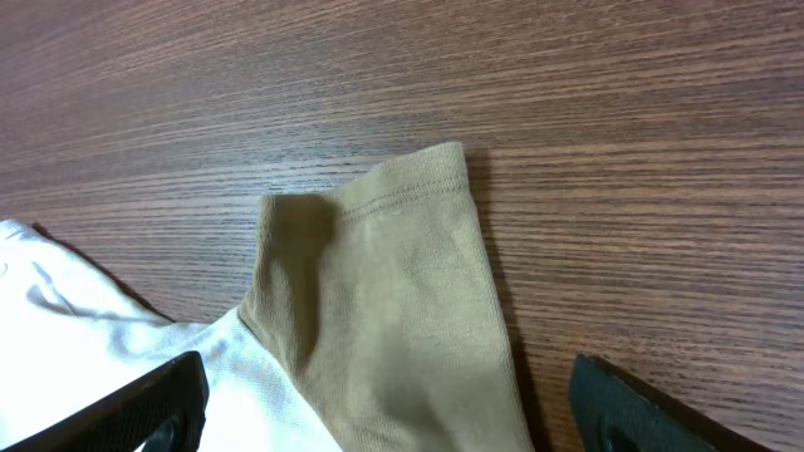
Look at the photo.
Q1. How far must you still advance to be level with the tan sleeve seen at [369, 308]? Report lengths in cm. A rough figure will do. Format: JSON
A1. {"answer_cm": 4}

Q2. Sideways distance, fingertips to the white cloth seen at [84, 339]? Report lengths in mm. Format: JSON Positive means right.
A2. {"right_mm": -136}

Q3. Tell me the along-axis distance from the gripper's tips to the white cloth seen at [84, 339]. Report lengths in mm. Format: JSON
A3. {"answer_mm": 65}

